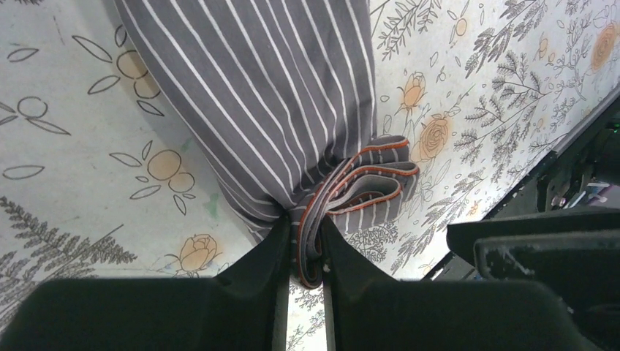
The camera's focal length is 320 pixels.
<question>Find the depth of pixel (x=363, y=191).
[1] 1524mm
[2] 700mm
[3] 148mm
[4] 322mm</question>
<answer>3</answer>
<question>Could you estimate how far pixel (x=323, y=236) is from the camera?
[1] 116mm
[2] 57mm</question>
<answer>1</answer>
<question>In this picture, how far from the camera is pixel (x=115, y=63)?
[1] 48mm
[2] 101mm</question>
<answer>2</answer>
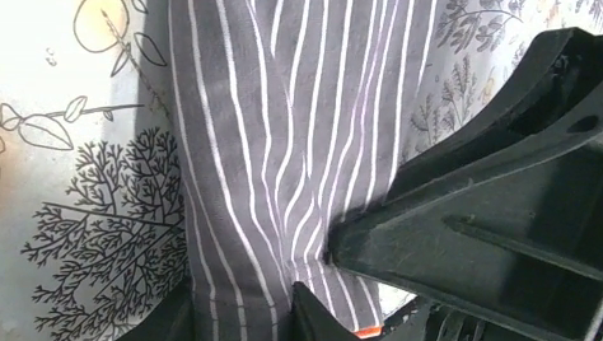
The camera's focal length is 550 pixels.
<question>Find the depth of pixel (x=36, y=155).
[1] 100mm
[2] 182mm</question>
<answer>1</answer>
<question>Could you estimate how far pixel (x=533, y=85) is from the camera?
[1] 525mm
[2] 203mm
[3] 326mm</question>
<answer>2</answer>
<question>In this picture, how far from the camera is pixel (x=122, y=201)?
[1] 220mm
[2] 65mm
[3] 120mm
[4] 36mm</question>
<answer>3</answer>
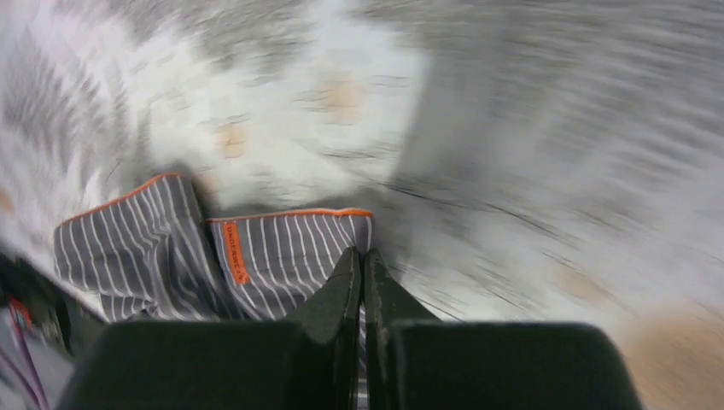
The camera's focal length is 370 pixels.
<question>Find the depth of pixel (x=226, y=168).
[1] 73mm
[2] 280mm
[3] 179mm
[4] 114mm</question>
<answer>3</answer>
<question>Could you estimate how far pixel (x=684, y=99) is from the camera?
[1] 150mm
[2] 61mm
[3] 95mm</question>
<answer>3</answer>
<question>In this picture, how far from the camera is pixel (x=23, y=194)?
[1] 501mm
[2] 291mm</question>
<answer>2</answer>
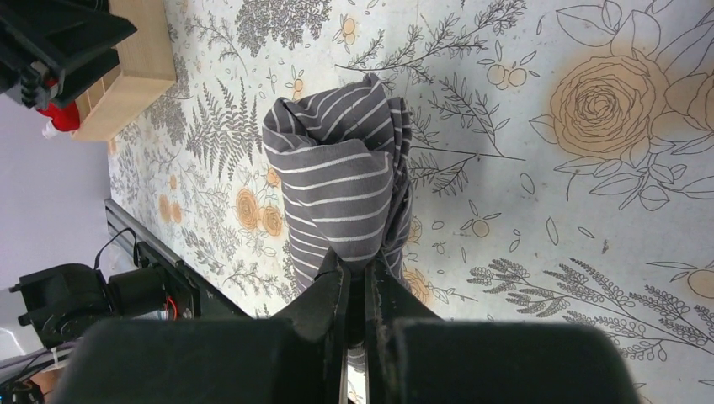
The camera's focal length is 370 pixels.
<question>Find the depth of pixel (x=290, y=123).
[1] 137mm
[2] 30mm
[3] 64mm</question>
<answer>1</answer>
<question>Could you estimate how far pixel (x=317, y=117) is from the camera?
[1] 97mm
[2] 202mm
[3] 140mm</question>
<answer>3</answer>
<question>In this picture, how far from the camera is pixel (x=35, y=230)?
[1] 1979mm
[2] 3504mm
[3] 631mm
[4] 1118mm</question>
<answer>3</answer>
